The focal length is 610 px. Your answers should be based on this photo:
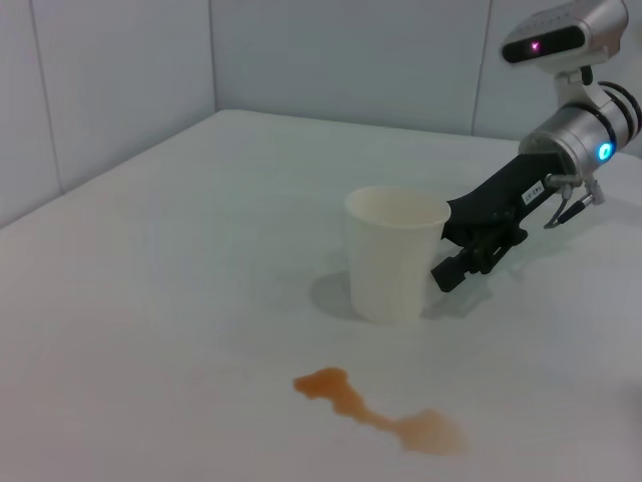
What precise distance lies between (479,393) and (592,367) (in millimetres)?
86

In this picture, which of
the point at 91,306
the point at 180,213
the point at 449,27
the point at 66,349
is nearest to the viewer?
the point at 66,349

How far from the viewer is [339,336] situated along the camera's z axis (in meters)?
0.411

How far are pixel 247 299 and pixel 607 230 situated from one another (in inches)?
14.35

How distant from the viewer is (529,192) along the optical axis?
1.489 feet

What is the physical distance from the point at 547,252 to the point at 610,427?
0.221 meters

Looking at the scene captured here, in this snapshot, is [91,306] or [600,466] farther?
[91,306]

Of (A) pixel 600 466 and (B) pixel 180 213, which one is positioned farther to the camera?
(B) pixel 180 213

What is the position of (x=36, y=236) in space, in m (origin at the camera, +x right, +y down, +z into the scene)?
(-0.234, -0.006, 0.519)

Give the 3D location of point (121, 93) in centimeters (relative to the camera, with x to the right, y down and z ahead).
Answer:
(-21.2, -16.5, 67.8)

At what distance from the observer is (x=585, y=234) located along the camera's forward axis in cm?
58.0

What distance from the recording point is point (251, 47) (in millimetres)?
873

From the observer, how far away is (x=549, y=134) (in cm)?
46.9

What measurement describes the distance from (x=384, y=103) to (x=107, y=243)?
0.486m

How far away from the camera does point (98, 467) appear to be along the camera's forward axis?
0.302 metres

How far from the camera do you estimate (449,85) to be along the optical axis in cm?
83.4

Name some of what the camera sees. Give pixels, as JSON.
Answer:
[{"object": "water stains", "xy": [426, 432]}]

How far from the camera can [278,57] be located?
870mm
